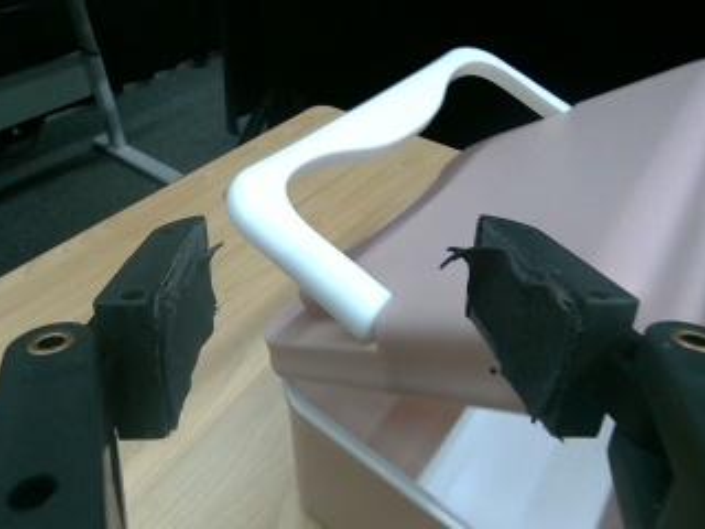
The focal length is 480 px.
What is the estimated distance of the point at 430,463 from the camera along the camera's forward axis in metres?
0.213

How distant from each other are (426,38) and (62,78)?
1211mm

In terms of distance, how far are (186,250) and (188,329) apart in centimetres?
1.6

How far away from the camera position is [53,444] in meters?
0.051

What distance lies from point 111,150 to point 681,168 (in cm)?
190.2

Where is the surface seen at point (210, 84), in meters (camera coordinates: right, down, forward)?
(-0.708, -0.893, 2.304)

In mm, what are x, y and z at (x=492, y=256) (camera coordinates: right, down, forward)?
(28, -2, 100)

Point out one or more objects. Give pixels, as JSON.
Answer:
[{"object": "lid", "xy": [593, 186]}]

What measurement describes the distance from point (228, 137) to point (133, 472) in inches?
70.23

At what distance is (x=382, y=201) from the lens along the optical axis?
0.547m

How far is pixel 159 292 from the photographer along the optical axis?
76 millimetres

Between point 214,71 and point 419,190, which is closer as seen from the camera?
point 419,190

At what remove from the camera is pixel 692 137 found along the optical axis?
7.76 inches

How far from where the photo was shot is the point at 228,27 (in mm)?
1349

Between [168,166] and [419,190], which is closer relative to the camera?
[419,190]

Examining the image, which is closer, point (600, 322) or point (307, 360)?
point (600, 322)

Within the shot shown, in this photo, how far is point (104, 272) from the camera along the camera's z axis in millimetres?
436

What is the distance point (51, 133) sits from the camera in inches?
73.87
